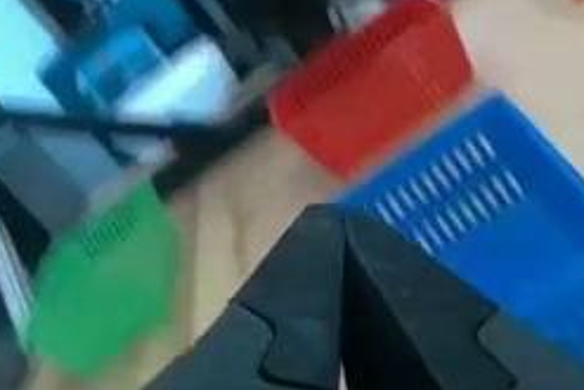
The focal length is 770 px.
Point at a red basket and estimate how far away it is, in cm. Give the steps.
Pixel: (393, 72)
Opposite edges: (297, 143), (453, 24)
Span in the image = √((453 − 297)² + (143 − 24)²) = 196 px
Physical span ≈ 13.6 cm
Depth = focal length × physical span / span in the image = 770 × 13.6 / 196 = 53.4 cm
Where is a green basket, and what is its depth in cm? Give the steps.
Pixel: (119, 301)
Opposite edges: (29, 335), (179, 240)
Span in the image = √((179 − 29)² + (335 − 240)²) = 178 px
Physical span ≈ 13.6 cm
Depth = focal length × physical span / span in the image = 770 × 13.6 / 178 = 58.8 cm
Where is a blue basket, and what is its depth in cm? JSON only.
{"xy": [483, 195], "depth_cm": 39.7}
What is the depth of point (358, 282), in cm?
8.4
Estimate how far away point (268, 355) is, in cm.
6.4
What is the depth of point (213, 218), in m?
0.664
